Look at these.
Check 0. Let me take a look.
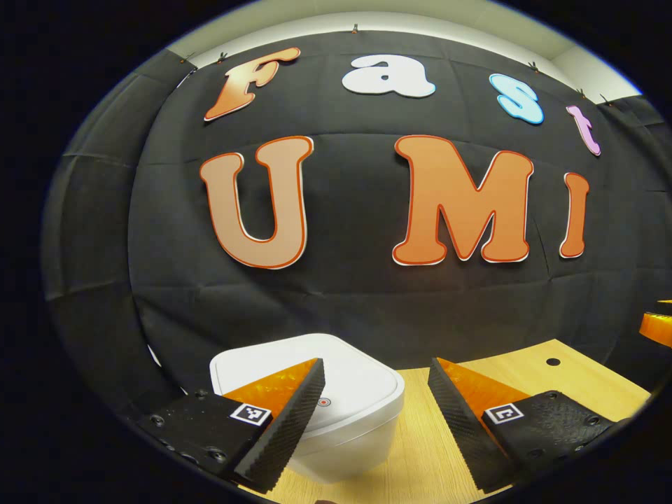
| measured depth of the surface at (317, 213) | 44.3 cm |
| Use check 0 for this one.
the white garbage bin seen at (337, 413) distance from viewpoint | 17.7 cm |
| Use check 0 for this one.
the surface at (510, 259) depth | 40.8 cm |
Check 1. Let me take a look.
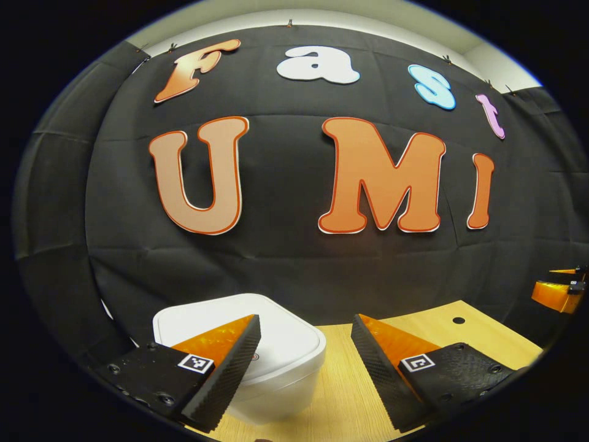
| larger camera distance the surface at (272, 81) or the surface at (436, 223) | the surface at (436, 223) |
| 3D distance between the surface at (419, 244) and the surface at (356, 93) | 49.1 cm |
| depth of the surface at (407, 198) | 41.8 cm |
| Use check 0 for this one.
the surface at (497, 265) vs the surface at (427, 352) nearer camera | the surface at (497, 265) |
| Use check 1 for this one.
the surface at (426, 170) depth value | 39.3 cm |
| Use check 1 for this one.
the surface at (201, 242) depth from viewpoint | 46.5 cm |
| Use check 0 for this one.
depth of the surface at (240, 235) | 47.5 cm |
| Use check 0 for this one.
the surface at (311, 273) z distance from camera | 48.4 cm |
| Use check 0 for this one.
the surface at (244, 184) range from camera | 45.1 cm |
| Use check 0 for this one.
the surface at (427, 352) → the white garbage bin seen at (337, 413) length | 44.6 cm |
